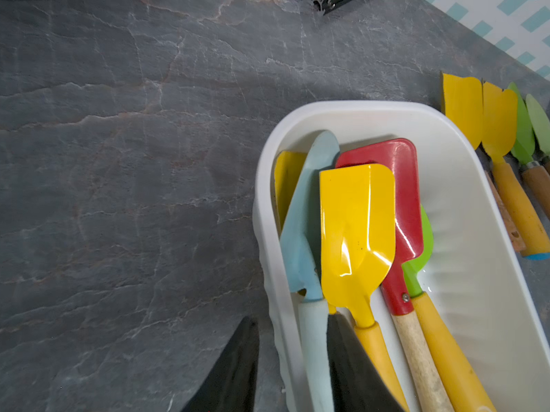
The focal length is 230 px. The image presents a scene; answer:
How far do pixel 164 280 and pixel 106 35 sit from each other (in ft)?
0.519

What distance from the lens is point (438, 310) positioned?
198mm

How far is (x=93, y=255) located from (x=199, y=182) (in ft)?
0.225

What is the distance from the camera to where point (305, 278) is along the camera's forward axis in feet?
0.465

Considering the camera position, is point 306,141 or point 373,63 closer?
point 306,141

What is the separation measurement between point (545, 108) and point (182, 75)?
0.569 metres

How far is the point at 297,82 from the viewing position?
20.4 cm

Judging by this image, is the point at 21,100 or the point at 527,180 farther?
the point at 527,180

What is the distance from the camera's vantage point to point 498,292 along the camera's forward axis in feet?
0.516

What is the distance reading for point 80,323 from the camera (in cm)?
12.6

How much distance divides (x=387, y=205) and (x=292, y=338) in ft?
0.312

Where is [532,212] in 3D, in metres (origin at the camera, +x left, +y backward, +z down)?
(-0.285, -0.238, 0.007)

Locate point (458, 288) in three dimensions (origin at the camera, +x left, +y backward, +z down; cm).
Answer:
(-15.1, -18.2, 6.4)

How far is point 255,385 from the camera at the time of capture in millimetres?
91

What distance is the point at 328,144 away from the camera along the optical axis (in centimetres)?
14.5

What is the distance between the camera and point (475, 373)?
0.173 meters

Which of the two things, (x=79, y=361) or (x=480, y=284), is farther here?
(x=480, y=284)
